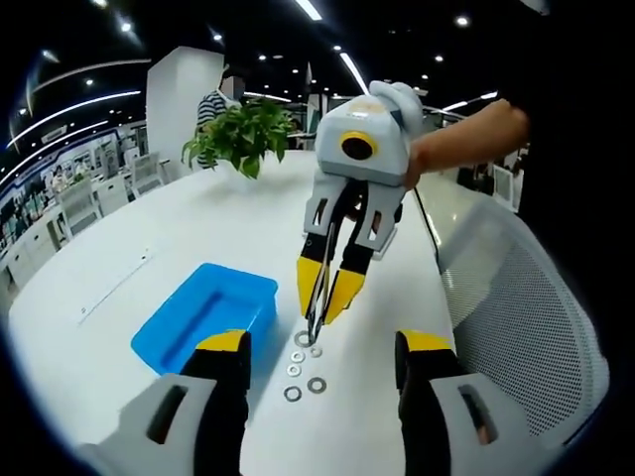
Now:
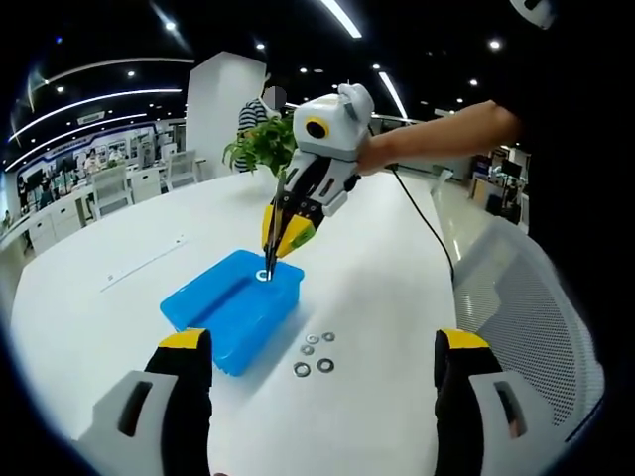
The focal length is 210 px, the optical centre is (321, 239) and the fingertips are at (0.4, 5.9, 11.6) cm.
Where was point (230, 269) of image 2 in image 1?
[199, 286]
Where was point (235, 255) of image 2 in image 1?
[202, 269]
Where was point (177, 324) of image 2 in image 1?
[148, 360]
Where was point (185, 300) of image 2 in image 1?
[156, 330]
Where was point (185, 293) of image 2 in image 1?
[155, 321]
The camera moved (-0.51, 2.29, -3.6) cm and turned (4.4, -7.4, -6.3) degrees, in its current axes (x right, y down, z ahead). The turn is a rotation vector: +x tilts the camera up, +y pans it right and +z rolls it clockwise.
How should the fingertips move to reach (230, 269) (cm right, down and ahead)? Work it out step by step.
In image 1: (199, 286)
Lens distortion: too large to triangulate
Depth by eye ≈ 30.2 cm
Right of the camera ≈ -14.2 cm
Down from the camera ≈ 4.7 cm
Offset = (right, down, depth) − fingertips = (-14.2, 4.7, 30.2) − (0.4, 5.9, 11.6) = (-14.6, -1.2, 18.6) cm
Between the fingers? no
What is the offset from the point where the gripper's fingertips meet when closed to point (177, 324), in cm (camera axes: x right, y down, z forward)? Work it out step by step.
In image 1: (148, 360)
Lens distortion: too large to triangulate
Depth by eye ≈ 17.4 cm
Right of the camera ≈ -15.8 cm
Down from the camera ≈ 9.3 cm
Offset = (right, down, depth) − fingertips = (-15.8, 9.3, 17.4) − (0.4, 5.9, 11.6) = (-16.2, 3.4, 5.8) cm
Between the fingers? no
